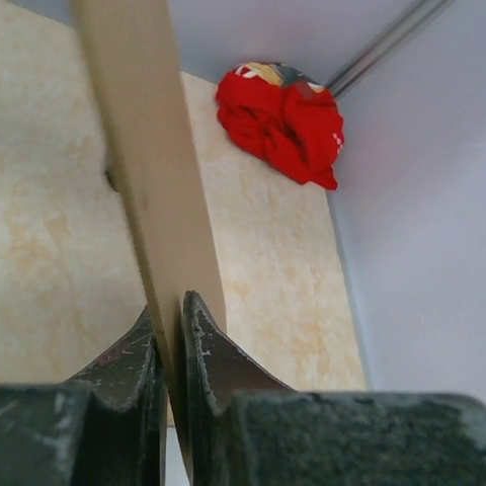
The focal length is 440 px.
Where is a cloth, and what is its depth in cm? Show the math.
Position in the image: (281, 122)
Edges: (221, 81), (339, 152)
Size in the image = √((339 - 221)² + (152 - 81)²) = 138 px
True size ≈ 23.5 cm
Depth = focal length · true size / size in the image = 440 · 23.5 / 138 = 74.9 cm
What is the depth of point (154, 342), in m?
0.10
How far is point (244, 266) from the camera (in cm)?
61.0
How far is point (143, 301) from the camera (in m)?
0.51
